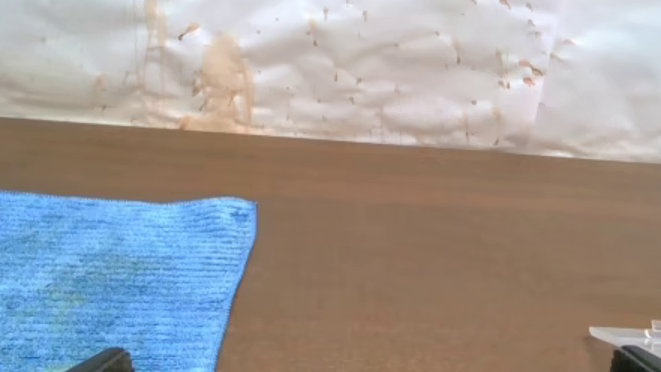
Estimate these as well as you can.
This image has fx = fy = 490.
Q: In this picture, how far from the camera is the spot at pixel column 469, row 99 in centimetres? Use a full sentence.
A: The distance from the camera to the spot at pixel column 469, row 99 is 59.2 centimeters.
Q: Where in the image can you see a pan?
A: I can't answer that: there isn't a pan in the photo.
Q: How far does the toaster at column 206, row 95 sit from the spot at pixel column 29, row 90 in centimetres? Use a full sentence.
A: I can't answer that: there isn't a toaster in the photo.
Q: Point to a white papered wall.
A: column 370, row 32
